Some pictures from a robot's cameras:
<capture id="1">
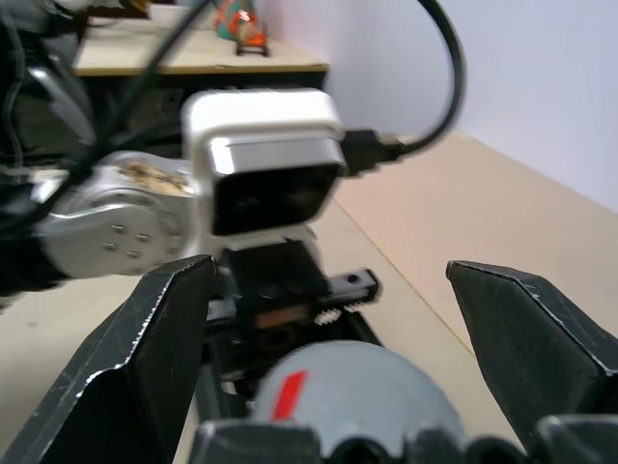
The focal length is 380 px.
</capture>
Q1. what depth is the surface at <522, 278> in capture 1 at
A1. 7.8 centimetres

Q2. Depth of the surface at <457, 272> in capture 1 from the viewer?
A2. 9.9 centimetres

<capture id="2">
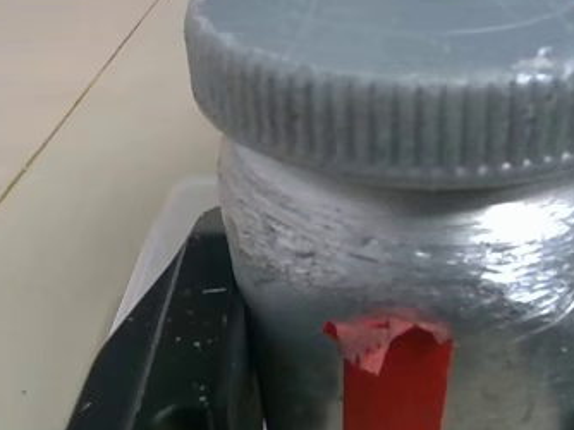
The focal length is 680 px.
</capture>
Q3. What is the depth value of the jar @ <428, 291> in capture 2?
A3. 5.7 centimetres

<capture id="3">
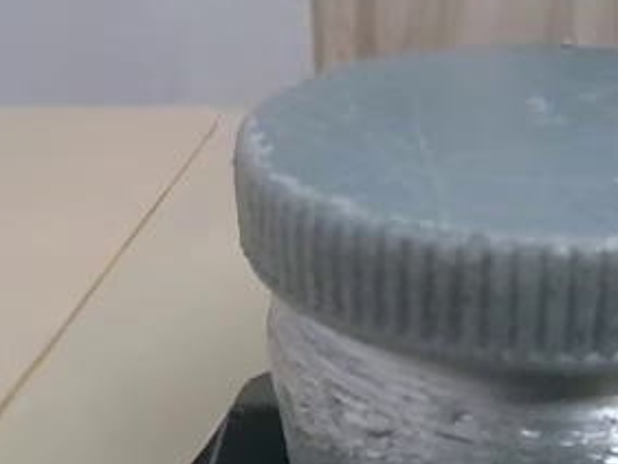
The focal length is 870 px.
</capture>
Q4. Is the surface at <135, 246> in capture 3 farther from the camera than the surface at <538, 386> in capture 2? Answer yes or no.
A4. yes

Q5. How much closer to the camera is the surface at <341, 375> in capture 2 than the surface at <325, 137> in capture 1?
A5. 5.5 centimetres

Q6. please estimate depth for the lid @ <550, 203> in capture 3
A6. 5.4 centimetres

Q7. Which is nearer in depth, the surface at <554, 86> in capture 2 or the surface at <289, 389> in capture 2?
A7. the surface at <554, 86> in capture 2

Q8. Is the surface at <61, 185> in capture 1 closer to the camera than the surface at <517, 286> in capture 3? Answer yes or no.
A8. no

